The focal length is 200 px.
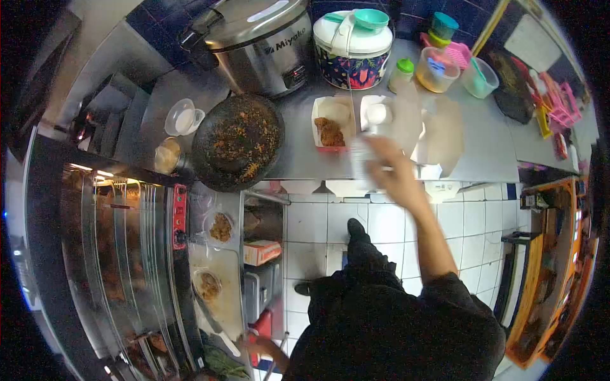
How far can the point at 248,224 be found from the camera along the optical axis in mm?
1283

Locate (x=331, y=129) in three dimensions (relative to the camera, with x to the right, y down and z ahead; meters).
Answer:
(0.077, -0.183, 0.577)

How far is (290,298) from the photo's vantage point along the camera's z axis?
1331 mm

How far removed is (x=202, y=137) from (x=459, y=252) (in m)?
1.874

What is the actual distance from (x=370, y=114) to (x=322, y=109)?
6.43 inches

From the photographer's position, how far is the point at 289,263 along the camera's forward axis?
1391 millimetres

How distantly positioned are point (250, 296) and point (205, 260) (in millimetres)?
442

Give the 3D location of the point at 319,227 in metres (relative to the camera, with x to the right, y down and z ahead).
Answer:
(0.095, 0.278, 1.404)

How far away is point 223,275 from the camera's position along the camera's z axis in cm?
59.0

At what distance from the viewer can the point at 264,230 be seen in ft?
4.357

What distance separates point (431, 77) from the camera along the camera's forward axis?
54.9cm

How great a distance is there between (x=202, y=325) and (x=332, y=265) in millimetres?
1011

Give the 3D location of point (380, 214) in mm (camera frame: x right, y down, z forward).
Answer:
(550, 186, 1371)

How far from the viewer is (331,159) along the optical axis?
2.823ft

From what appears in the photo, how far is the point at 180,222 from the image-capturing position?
0.575 meters

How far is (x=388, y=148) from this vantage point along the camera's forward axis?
306 millimetres
